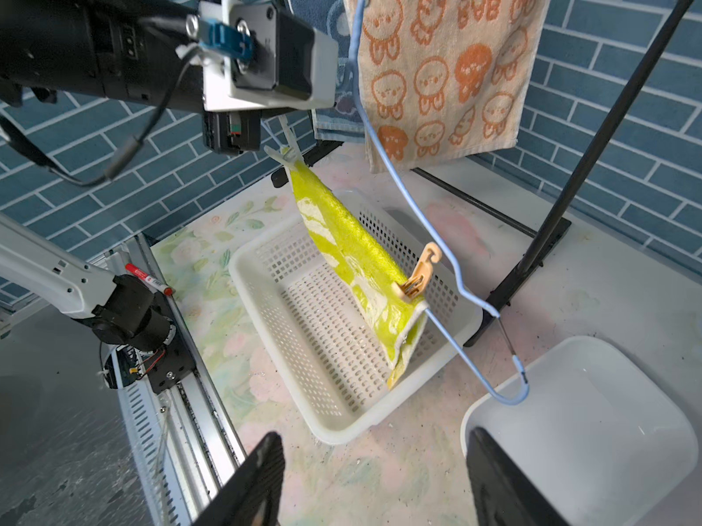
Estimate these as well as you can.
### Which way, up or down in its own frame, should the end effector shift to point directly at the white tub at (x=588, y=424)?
Move down.

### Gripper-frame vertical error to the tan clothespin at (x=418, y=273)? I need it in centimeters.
Go 3.1 cm down.

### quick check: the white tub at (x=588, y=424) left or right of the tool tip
Right for the white tub at (x=588, y=424).

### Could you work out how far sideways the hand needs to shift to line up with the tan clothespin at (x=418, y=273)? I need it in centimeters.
4.4 cm right, approximately.

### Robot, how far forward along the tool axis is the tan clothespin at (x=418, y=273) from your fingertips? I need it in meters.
0.174 m along the approach axis.

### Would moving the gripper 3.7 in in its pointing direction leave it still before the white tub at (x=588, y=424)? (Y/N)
Y

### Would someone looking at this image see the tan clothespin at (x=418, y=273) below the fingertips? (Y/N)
N.

